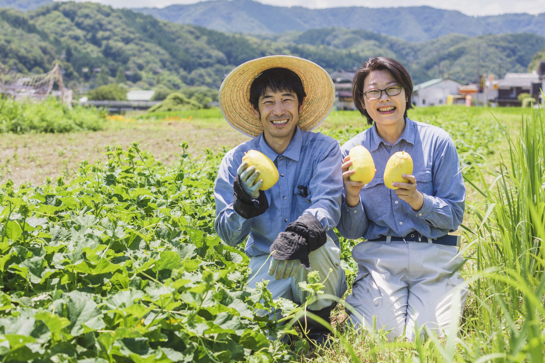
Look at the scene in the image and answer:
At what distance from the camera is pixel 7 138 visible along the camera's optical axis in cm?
1061

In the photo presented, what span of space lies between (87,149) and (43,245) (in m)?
7.26

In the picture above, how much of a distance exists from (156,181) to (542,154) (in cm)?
260

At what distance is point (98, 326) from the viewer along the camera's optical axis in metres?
1.61

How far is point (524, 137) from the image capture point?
2.92 m

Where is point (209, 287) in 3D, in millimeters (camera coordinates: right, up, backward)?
(-199, -334, -1575)

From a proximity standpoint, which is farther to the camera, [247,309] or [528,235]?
[528,235]

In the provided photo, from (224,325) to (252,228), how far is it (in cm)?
109

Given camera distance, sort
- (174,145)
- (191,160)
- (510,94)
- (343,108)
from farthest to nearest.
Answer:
(510,94)
(343,108)
(174,145)
(191,160)

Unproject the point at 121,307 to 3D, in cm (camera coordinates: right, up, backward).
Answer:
(-52, -43, -171)

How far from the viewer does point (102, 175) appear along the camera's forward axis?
3.66 m

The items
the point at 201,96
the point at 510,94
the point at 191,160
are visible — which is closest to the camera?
the point at 191,160

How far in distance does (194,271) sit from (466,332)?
127 centimetres

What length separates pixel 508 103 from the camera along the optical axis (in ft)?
212

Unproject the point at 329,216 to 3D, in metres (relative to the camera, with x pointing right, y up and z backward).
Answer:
(0.29, -0.18, -2.55)

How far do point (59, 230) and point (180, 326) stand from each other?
0.90 metres

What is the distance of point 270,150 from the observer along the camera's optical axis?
9.64 ft

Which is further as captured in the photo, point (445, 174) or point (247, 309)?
point (445, 174)

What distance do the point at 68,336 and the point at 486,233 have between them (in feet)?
9.65

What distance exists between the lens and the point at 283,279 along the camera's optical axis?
2735mm

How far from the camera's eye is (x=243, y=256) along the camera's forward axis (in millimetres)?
2546

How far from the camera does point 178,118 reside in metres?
19.7

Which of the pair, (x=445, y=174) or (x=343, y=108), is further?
(x=343, y=108)
